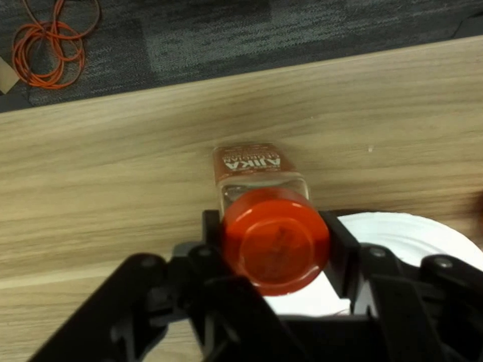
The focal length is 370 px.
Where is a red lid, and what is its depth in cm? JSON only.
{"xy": [274, 229], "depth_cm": 14.2}
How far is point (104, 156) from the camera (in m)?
0.250
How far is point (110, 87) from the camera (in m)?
1.302
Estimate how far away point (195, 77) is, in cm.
128.6
